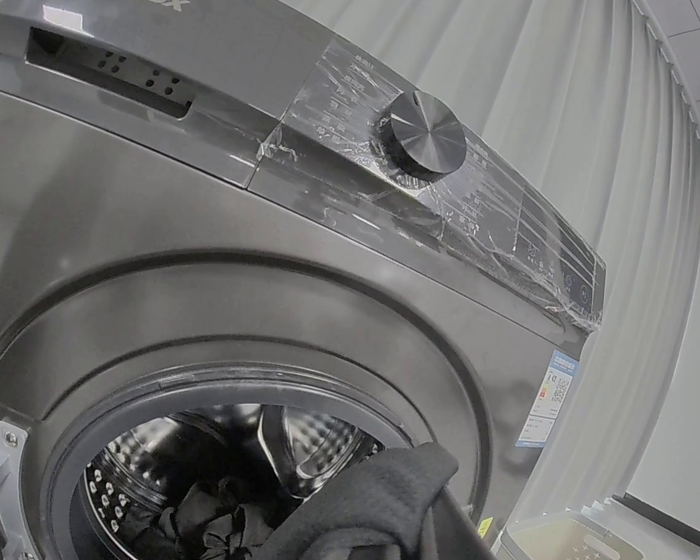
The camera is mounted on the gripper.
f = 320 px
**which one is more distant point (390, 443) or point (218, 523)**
point (218, 523)

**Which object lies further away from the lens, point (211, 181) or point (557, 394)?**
point (557, 394)

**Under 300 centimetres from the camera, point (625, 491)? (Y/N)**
Y

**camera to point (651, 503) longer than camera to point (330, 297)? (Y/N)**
Y

